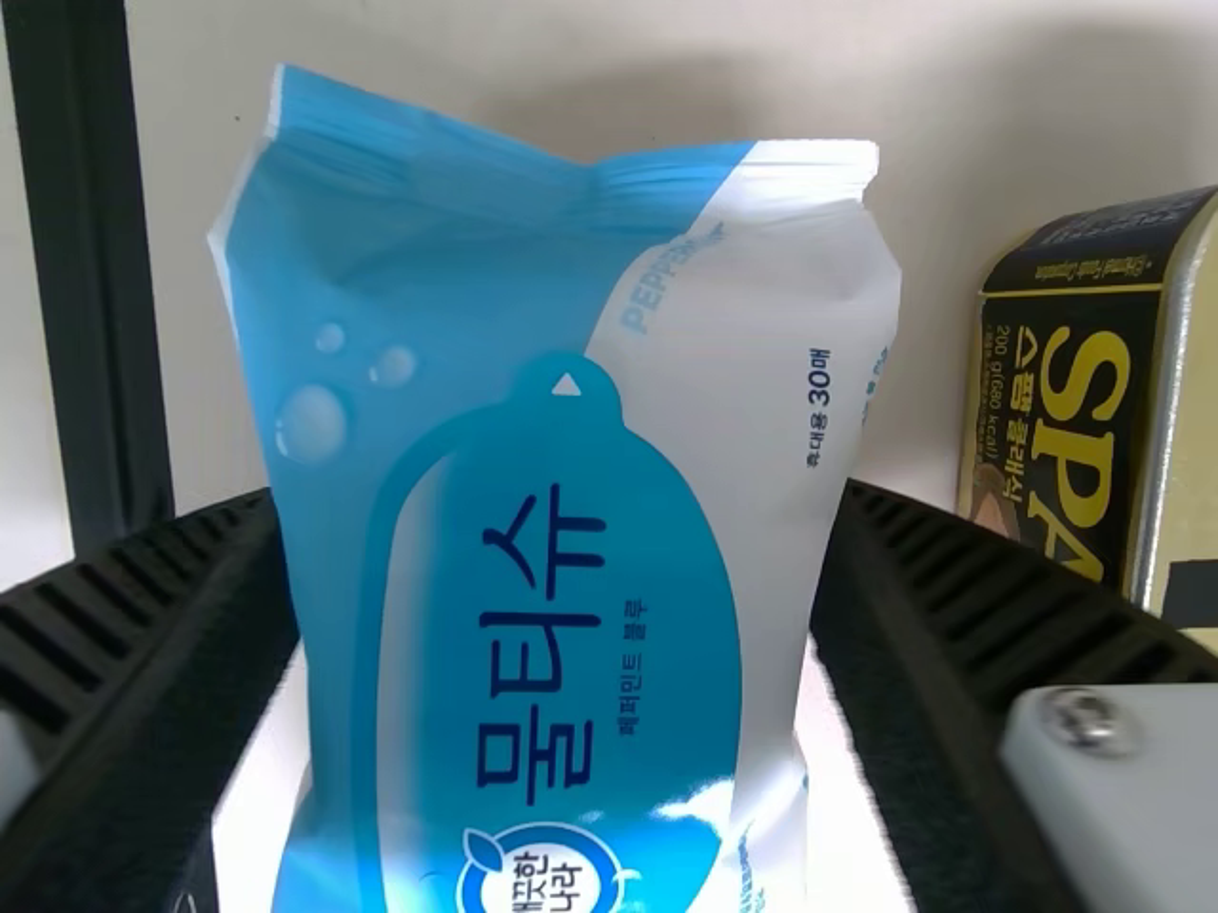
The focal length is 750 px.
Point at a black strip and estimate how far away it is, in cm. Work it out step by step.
Pixel: (69, 65)
Opposite edges: (39, 277), (147, 264)
Span in the image = √((147 − 39)² + (277 − 264)²) = 109 px
True span ≈ 1.8 cm
Distance from the camera = focal length × true span ÷ span in the image = 750 × 1.8 ÷ 109 = 12.4 cm
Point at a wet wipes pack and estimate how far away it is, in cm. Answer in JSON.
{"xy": [560, 394], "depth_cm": 7.5}
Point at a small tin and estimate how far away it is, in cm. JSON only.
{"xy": [1089, 466], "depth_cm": 10.9}
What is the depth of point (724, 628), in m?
0.081
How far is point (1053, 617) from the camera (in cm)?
8.0
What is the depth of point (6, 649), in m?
0.074
